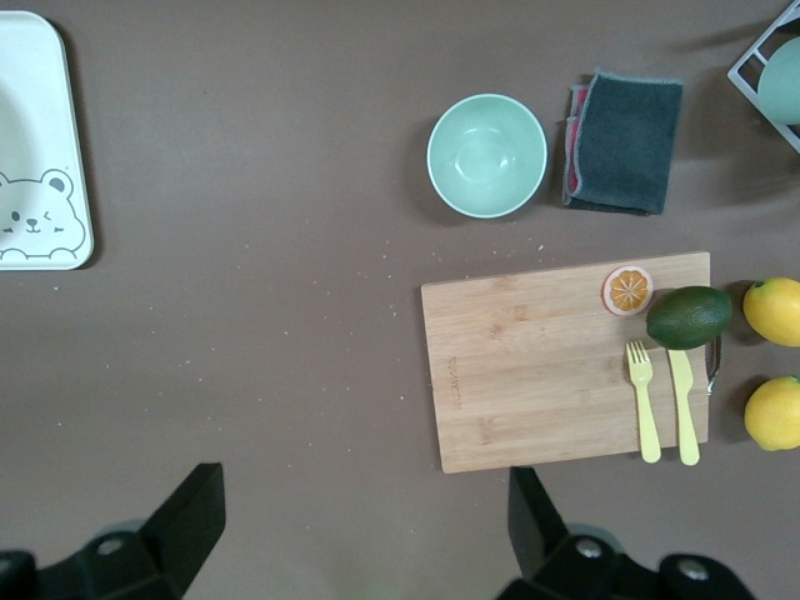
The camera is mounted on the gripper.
forward distance from the jaw tips along the gripper's pointing direction to the cutting board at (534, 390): 40.3 cm
lateral move to align with the cutting board: 17.1 cm to the right
